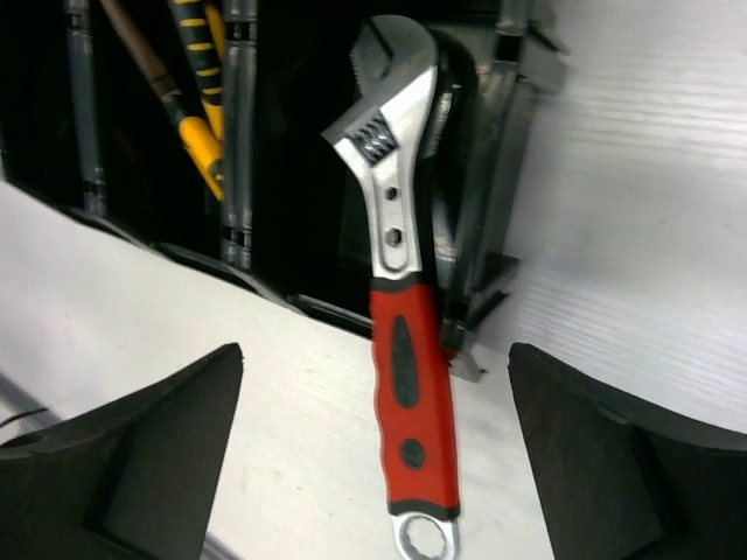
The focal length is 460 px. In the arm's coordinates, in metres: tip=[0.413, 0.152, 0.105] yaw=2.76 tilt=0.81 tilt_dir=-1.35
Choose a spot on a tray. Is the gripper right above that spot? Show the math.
Tray: at (493, 274)
Where the gripper would land: (441, 315)
Gap right in the picture ≈ 0.020 m
Gap up in the picture ≈ 0.018 m
Picture right, in the arm's axes = (cos(yaw), sin(yaw)) = (cos(2.76), sin(2.76)) = (-0.928, 0.372)
Picture up, in the arm's axes = (-sin(yaw), cos(yaw)) = (-0.372, -0.928)
Move = gap right · picture right + gap up · picture up = 0.020 · (-0.928, 0.372) + 0.018 · (-0.372, -0.928) = (-0.025, -0.009) m
Goal = tip + move = (0.413, 0.152) + (-0.025, -0.009) = (0.388, 0.143) m
Distance to move = √((-0.025)² + (-0.009)²) = 0.027 m
Lined up (within 0.02 m)? 0.027 ≥ 0.02, so no
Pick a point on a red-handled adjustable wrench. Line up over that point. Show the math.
Red-handled adjustable wrench: at (414, 386)
Where the gripper would land: (441, 315)
Gap right in the picture ≈ -0.007 m
Gap up in the picture ≈ -0.031 m
Picture right, in the arm's axes = (cos(yaw), sin(yaw)) = (cos(2.76), sin(2.76)) = (-0.928, 0.372)
Picture up, in the arm's axes = (-sin(yaw), cos(yaw)) = (-0.372, -0.928)
Move = gap right · picture right + gap up · picture up = -0.007 · (-0.928, 0.372) + (-0.031) · (-0.372, -0.928) = (0.018, 0.026) m
Goal = tip + move = (0.413, 0.152) + (0.018, 0.026) = (0.431, 0.178) m
Distance to move = √(0.018² + 0.026²) = 0.032 m
Lined up before the move (within 0.02 m)? 0.032 ≥ 0.02, so no
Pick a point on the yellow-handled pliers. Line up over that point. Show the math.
Yellow-handled pliers: at (204, 142)
Where the gripper would land: (441, 315)
Gap right in the picture ≈ -0.134 m
Gap up in the picture ≈ 0.079 m
Picture right, in the arm's axes = (cos(yaw), sin(yaw)) = (cos(2.76), sin(2.76)) = (-0.928, 0.372)
Picture up, in the arm's axes = (-sin(yaw), cos(yaw)) = (-0.372, -0.928)
Move = gap right · picture right + gap up · picture up = -0.134 · (-0.928, 0.372) + 0.079 · (-0.372, -0.928) = (0.095, -0.123) m
Goal = tip + move = (0.413, 0.152) + (0.095, -0.123) = (0.508, 0.029) m
Distance to move = √(0.095² + (-0.123)²) = 0.155 m
Lined up before the move (within 0.02 m)? 0.155 ≥ 0.02, so no
